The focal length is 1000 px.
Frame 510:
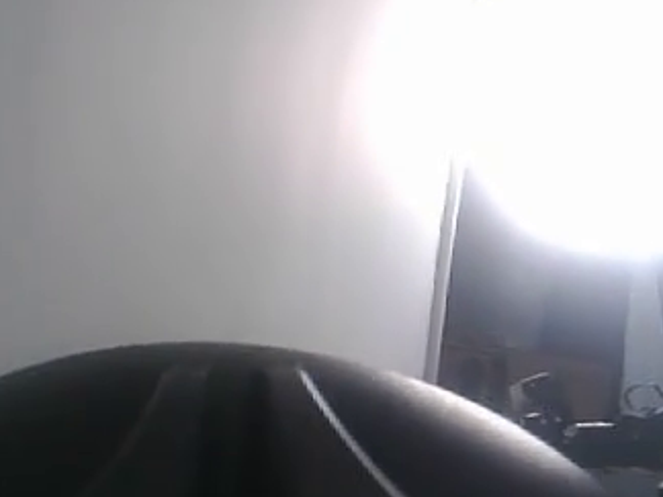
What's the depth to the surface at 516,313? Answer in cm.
249.6 centimeters
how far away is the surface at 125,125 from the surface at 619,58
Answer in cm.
155.0 centimeters
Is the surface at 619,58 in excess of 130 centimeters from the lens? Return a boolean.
true
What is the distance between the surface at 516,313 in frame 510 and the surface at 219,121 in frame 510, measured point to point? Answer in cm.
175.3 centimeters
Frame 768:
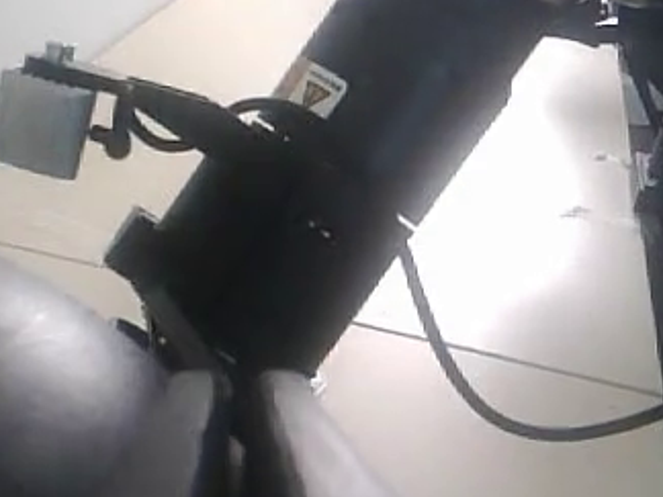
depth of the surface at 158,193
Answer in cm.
78.3 centimeters
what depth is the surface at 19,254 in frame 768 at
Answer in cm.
68.7 centimeters
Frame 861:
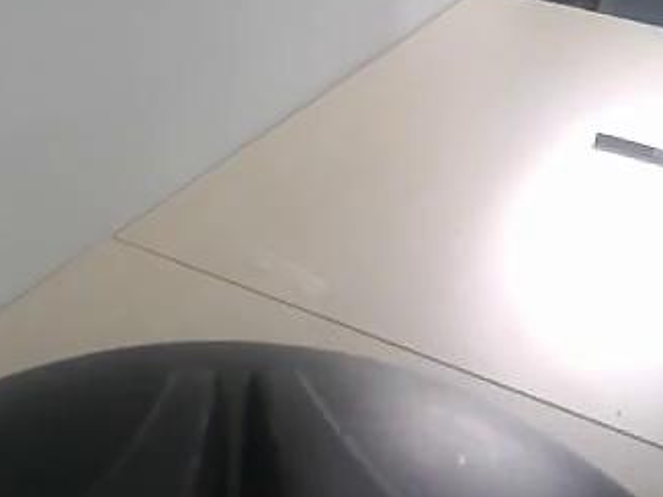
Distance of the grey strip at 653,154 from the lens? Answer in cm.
98.5 centimeters
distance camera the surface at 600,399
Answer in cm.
64.3 centimeters
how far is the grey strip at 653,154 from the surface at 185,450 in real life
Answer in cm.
95.2 centimeters
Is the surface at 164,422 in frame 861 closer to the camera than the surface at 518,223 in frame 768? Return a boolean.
true
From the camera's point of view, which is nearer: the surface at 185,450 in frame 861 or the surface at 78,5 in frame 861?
the surface at 185,450 in frame 861
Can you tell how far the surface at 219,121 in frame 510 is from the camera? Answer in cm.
84.9 centimeters
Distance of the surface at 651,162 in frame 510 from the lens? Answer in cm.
206.6 centimeters
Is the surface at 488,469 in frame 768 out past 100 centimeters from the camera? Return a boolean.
false
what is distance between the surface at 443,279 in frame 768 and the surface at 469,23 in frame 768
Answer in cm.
44.3 centimeters
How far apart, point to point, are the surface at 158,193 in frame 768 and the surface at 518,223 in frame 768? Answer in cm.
29.6 centimeters
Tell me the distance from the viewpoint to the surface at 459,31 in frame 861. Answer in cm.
126.8 centimeters
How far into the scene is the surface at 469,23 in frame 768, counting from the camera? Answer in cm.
33.2 centimeters
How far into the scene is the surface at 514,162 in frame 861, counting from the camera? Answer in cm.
93.7 centimeters
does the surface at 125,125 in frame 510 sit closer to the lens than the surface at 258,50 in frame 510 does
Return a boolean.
true
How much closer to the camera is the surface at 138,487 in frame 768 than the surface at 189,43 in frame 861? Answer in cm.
63.5 centimeters
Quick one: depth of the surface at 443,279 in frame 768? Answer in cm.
76.3 centimeters
